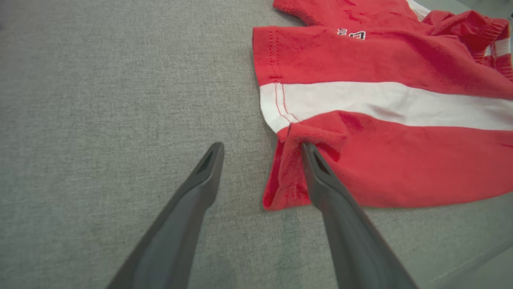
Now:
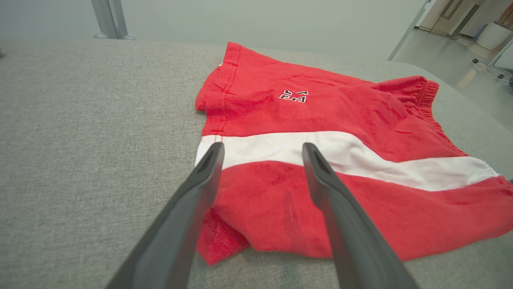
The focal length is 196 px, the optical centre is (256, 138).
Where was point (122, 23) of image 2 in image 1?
out of view
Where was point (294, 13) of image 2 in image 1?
out of view
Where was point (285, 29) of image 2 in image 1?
out of view
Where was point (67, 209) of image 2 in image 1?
[185, 59]
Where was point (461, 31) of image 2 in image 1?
out of view
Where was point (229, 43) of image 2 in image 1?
out of view
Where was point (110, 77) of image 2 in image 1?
out of view
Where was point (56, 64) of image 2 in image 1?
out of view
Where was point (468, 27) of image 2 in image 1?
out of view
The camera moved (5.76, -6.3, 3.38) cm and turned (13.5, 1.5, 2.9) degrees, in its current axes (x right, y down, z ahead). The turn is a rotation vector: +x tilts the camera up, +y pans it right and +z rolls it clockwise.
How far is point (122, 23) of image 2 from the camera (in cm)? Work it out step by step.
In image 1: out of view, so can't triangulate
Estimated depth ≈ 50.1 cm
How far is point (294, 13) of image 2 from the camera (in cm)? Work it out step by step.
In image 1: out of view, so can't triangulate
Estimated depth ≈ 57.7 cm
